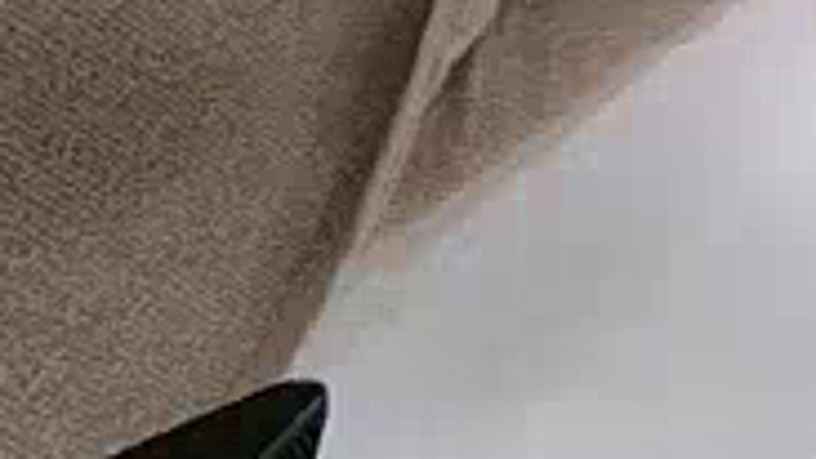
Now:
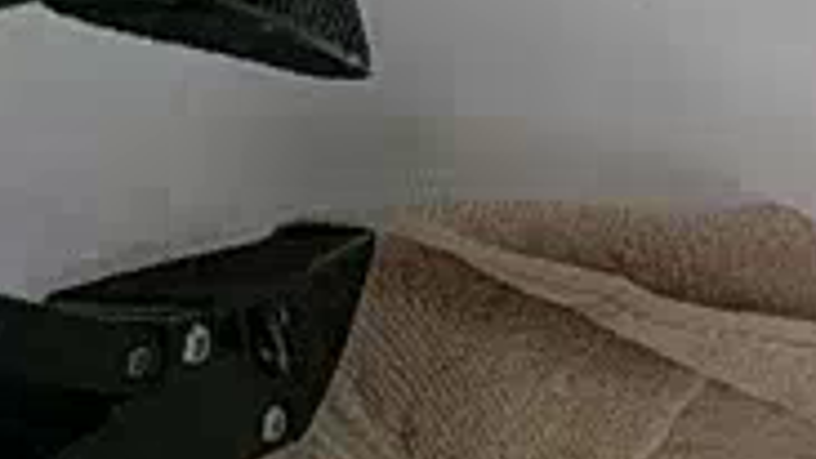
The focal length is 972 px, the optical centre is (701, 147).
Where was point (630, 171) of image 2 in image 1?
out of view
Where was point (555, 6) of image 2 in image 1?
out of view
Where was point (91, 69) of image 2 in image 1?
out of view
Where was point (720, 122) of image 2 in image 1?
out of view
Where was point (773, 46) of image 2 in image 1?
out of view
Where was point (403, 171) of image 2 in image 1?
out of view
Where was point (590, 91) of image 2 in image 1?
out of view
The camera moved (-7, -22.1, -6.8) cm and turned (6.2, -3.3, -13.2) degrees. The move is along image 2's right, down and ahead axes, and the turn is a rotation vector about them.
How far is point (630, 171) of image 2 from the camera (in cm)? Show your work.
In image 1: out of view, so can't triangulate
Depth ≈ 30.3 cm
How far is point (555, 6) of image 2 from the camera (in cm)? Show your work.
In image 1: out of view, so can't triangulate
Depth ≈ 28.6 cm
